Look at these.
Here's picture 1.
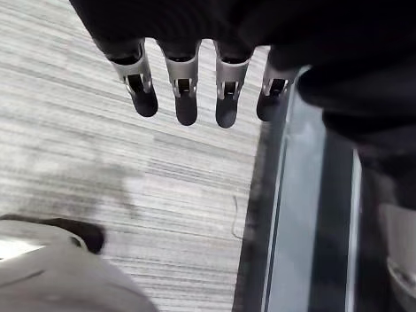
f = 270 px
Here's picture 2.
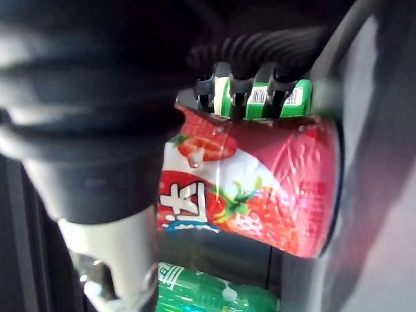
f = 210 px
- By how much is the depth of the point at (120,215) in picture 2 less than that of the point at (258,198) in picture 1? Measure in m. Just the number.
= 0.608
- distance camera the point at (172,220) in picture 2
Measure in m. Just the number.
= 0.107
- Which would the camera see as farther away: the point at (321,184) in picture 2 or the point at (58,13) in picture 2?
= point at (321,184) in picture 2
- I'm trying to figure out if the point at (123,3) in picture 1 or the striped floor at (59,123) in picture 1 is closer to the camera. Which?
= point at (123,3) in picture 1
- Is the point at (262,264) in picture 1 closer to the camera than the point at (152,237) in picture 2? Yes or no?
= No.
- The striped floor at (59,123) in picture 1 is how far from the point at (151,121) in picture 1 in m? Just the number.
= 0.181
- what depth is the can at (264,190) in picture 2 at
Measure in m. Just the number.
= 0.086
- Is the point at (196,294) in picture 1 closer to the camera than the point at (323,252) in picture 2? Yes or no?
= No.
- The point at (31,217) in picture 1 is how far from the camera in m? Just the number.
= 0.525
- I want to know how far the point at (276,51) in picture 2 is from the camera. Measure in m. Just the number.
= 0.069
